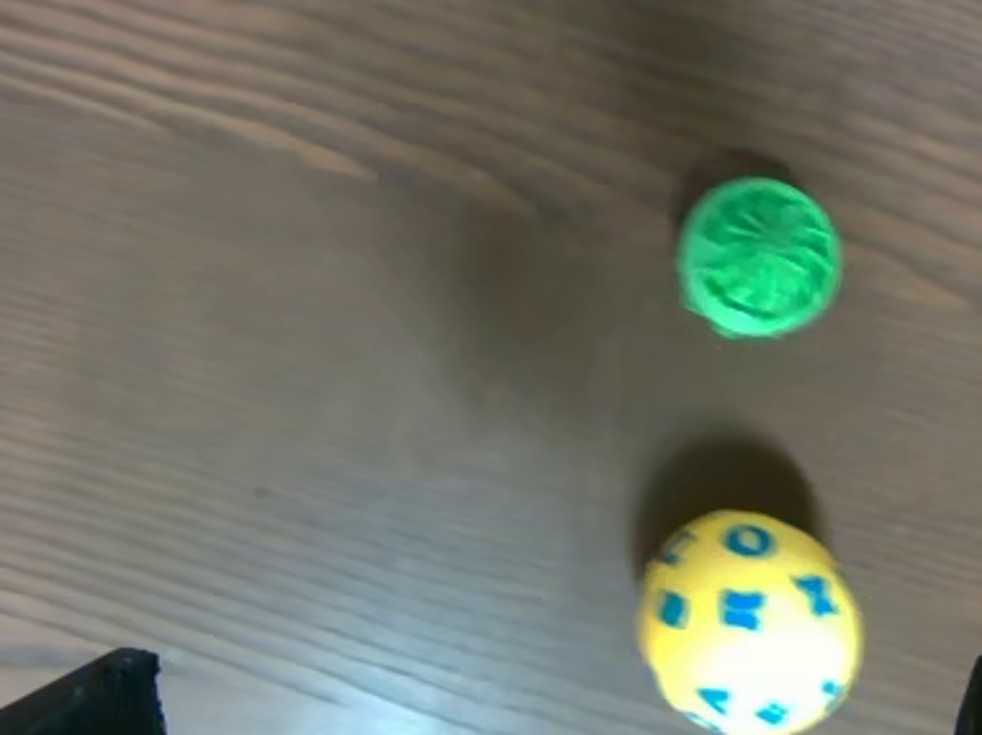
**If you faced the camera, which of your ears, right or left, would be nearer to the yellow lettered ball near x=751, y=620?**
left

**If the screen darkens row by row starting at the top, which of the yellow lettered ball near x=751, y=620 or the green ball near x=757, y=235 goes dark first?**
the green ball

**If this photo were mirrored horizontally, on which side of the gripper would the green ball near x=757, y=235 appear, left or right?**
left

